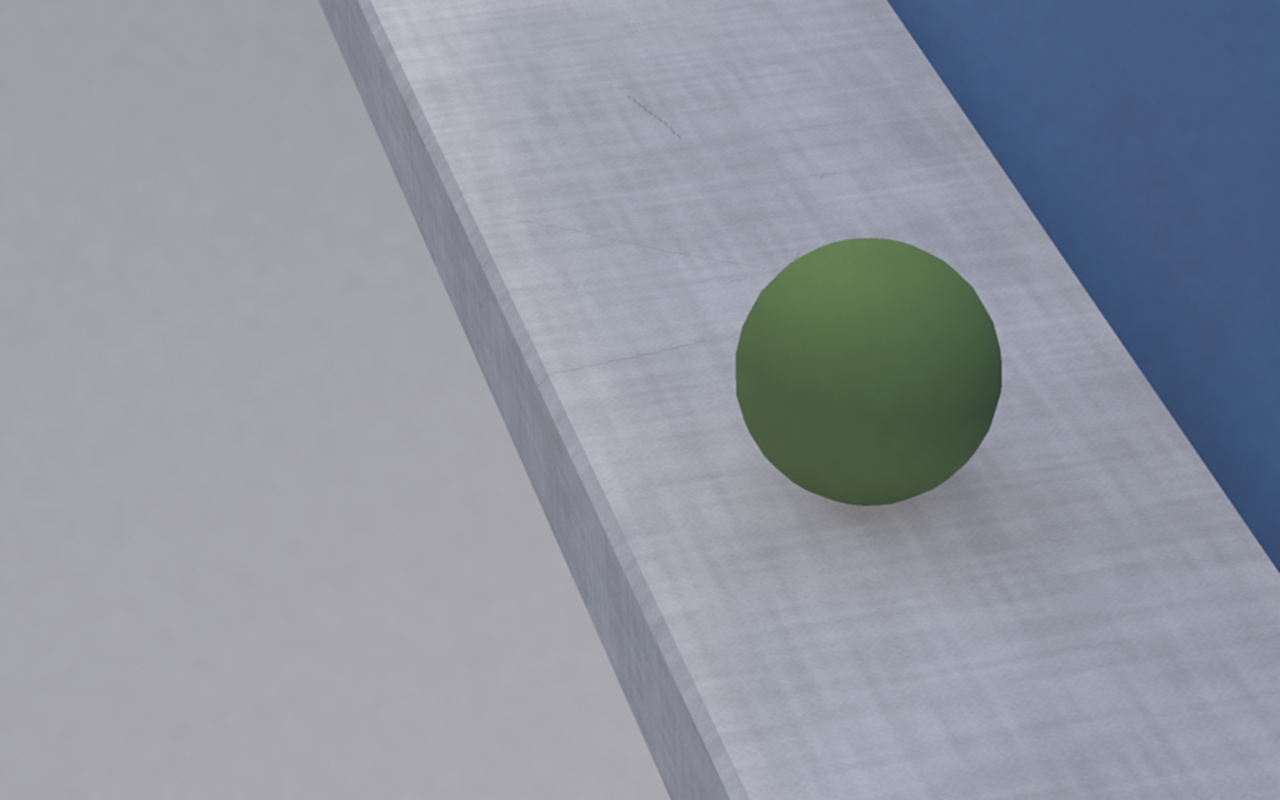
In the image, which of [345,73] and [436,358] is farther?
[345,73]

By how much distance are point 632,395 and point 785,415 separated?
6.0 cm

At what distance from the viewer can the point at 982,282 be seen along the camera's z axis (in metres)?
0.647

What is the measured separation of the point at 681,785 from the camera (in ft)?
1.801

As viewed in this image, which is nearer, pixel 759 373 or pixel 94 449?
pixel 759 373

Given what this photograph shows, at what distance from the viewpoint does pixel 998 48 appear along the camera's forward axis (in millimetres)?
680

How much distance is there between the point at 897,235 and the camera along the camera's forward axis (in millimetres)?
665

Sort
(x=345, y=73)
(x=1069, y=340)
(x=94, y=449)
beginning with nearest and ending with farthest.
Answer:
(x=1069, y=340) < (x=94, y=449) < (x=345, y=73)

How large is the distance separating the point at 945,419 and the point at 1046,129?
113mm

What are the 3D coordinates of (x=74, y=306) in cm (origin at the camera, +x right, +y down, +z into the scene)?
(-42.6, -7.0, 270.2)

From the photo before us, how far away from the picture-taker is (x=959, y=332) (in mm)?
559

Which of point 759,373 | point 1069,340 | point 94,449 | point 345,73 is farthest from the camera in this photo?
point 345,73

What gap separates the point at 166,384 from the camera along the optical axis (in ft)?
8.495

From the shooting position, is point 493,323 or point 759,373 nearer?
point 759,373

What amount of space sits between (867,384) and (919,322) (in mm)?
13

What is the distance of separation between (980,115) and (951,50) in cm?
2.1

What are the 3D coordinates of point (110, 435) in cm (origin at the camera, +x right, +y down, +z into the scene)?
(-37.3, 2.5, 252.7)

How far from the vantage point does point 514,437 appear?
0.657m

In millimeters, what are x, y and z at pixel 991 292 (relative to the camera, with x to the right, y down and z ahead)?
(63, -19, 644)

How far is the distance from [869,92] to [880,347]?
0.577ft

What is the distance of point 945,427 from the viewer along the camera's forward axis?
0.559 metres

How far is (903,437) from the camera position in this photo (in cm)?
55.7

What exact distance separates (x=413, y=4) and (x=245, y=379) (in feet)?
6.033
